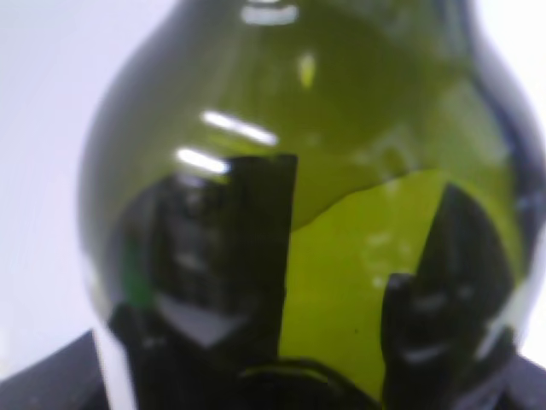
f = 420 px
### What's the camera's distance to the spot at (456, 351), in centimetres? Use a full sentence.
The spot at (456, 351) lies at roughly 7.9 cm from the camera.

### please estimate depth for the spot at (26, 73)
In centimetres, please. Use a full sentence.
The spot at (26, 73) is at a depth of 31.2 cm.

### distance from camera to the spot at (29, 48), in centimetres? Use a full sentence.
The estimated depth of the spot at (29, 48) from the camera is 31.2 cm.

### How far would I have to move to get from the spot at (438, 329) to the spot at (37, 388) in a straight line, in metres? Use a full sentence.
The spot at (438, 329) and the spot at (37, 388) are 0.074 m apart.

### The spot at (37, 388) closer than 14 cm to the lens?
yes

